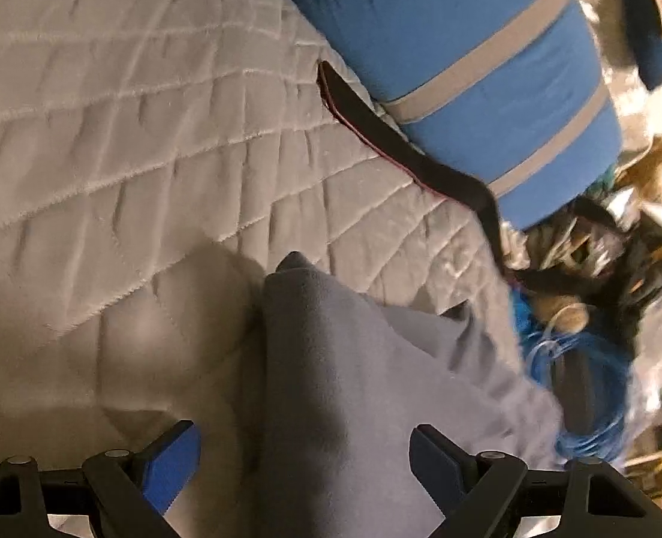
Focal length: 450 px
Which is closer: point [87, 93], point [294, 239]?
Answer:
point [87, 93]
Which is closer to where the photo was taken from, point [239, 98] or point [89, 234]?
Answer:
point [89, 234]
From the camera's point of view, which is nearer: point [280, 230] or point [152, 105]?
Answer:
point [152, 105]
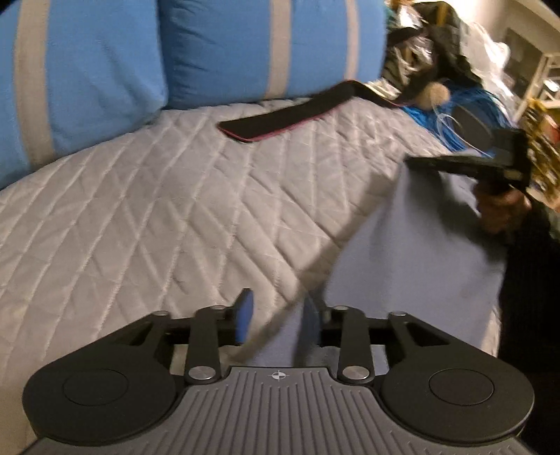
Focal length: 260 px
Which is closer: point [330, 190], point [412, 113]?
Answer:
point [330, 190]
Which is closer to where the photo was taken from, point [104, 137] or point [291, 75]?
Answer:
point [104, 137]
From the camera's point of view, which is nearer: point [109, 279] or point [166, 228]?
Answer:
point [109, 279]
